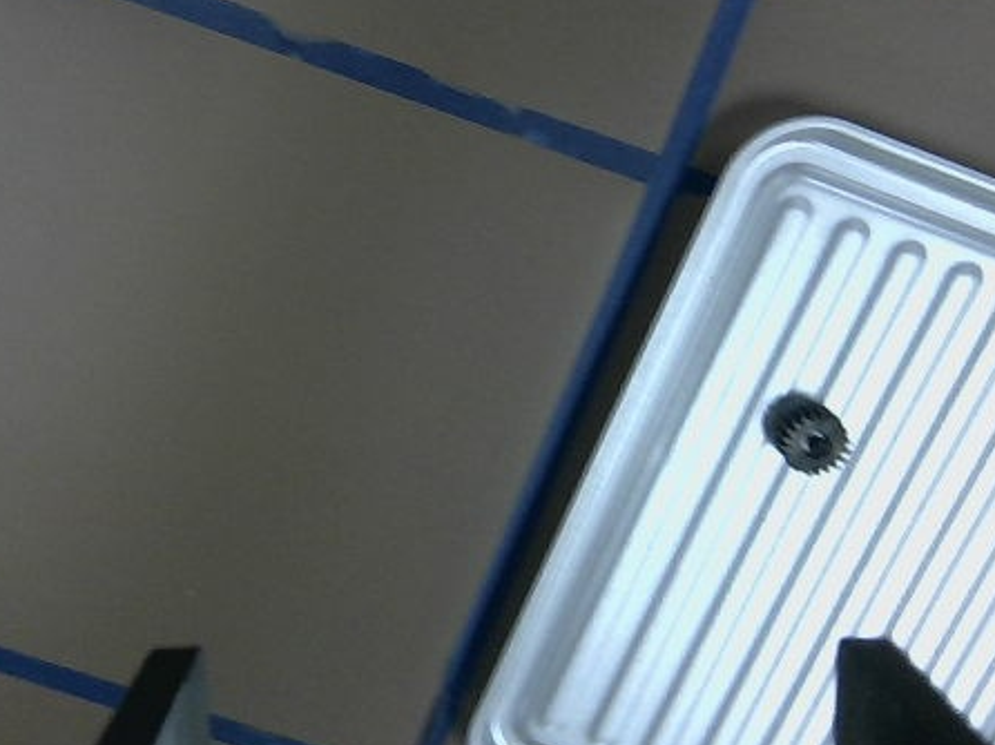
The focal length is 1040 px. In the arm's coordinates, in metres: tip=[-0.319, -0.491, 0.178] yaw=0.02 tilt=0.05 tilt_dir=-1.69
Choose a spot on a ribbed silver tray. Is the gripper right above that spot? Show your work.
Ribbed silver tray: at (770, 152)
Spot straight below the gripper: (477, 370)
Offset right in the picture ≈ 0.093 m
Offset up in the picture ≈ 0.071 m
Picture right, in the arm's axes = (cos(yaw), sin(yaw)) = (cos(0.02), sin(0.02)) = (1.000, 0.020)
Picture up, in the arm's axes = (-sin(yaw), cos(yaw)) = (-0.020, 1.000)
Move = offset right × picture right + offset up × picture up = 0.093 × (1.000, 0.020) + 0.071 × (-0.020, 1.000) = (0.092, 0.073) m
New position = tip + move = (-0.319, -0.491) + (0.092, 0.073) = (-0.227, -0.418) m
Distance to move = √(0.092² + 0.073²) = 0.117 m
Lined up (within 0.02 m)? 0.117 ≥ 0.02, so no
